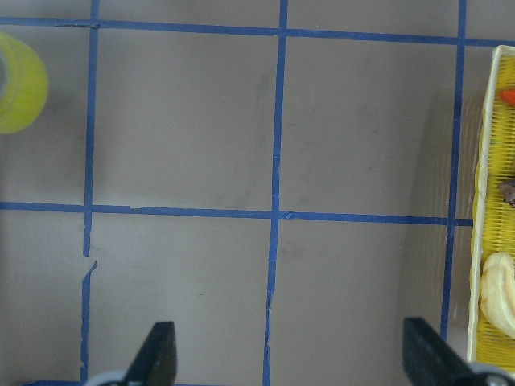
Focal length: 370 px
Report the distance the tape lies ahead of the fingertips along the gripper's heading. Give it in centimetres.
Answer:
26.8 centimetres
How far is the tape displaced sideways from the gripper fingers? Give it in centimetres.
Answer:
27.4 centimetres left
